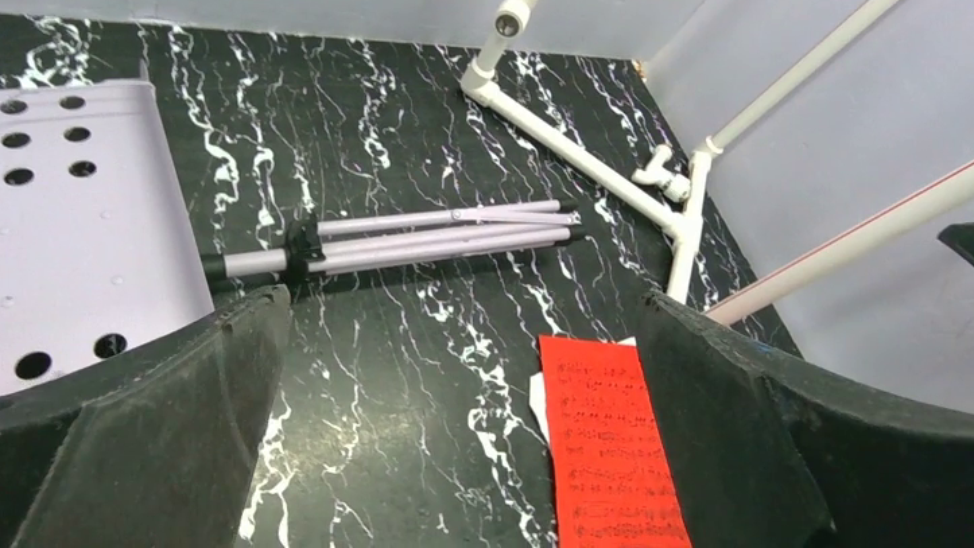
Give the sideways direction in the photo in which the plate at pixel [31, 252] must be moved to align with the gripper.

right

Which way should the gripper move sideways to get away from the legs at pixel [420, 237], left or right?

right

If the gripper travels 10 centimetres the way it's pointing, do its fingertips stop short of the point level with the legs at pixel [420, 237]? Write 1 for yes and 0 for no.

1

